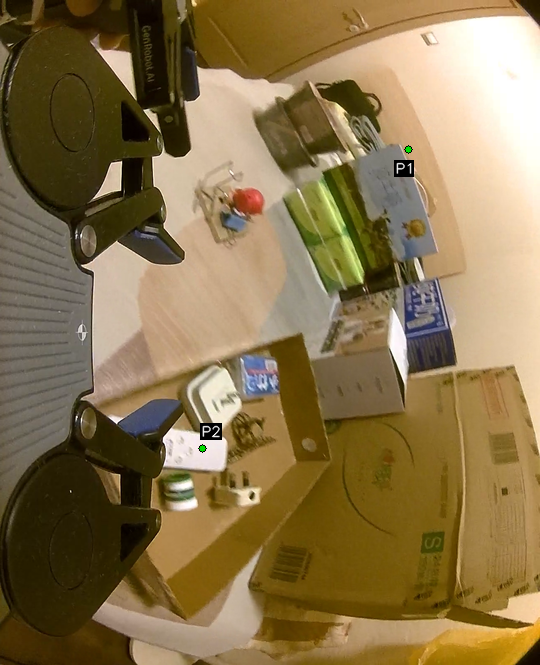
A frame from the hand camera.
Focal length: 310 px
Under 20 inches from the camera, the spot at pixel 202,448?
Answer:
Yes.
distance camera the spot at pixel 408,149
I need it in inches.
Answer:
53.7 inches.
